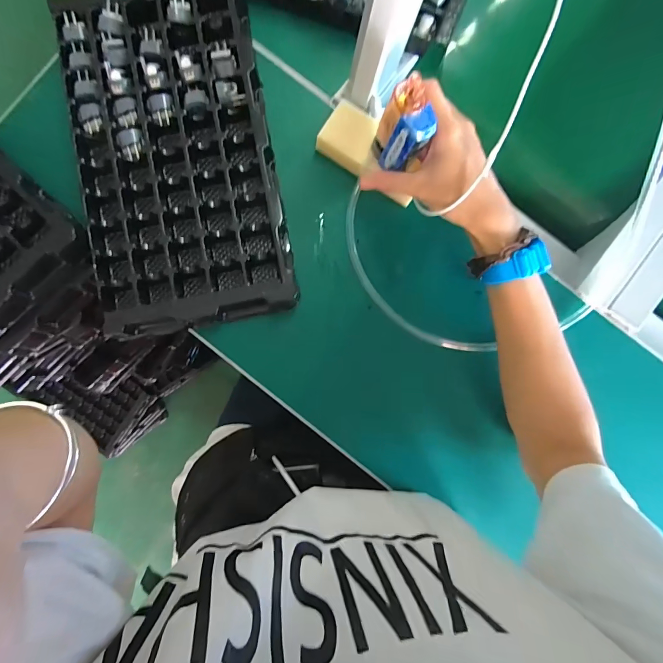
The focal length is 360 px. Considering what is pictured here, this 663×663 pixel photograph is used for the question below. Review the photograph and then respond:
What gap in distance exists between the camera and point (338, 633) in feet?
0.736

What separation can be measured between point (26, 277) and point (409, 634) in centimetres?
42.9

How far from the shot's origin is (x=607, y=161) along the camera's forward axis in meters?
0.488

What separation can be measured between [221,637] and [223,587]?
0.028m

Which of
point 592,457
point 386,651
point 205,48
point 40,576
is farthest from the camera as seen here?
point 205,48

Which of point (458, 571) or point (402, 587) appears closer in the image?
point (402, 587)

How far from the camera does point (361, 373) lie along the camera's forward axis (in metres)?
0.404

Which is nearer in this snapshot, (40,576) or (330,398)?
(40,576)

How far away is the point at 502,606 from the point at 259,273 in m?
0.338

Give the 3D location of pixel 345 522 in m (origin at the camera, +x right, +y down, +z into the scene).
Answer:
(0.010, 0.163, 0.313)

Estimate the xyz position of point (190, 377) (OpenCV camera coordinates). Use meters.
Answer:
(-0.415, 0.136, 1.023)

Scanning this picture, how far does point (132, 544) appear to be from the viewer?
104.8 cm

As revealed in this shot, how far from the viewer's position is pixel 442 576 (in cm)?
26.9

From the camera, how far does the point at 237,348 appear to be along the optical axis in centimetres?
38.6

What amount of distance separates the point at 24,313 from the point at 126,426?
2.384ft

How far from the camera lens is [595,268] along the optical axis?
1.436 ft

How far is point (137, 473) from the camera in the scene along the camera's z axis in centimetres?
105.5

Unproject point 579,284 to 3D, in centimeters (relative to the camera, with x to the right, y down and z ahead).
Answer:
(27.3, -5.2, 43.7)

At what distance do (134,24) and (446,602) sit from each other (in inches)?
23.16

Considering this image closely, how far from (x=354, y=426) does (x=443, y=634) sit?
197 millimetres

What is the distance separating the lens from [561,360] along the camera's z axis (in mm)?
348

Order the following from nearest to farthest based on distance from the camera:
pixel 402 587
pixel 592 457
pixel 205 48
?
pixel 402 587 < pixel 592 457 < pixel 205 48

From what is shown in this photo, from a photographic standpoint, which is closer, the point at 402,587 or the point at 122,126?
the point at 402,587
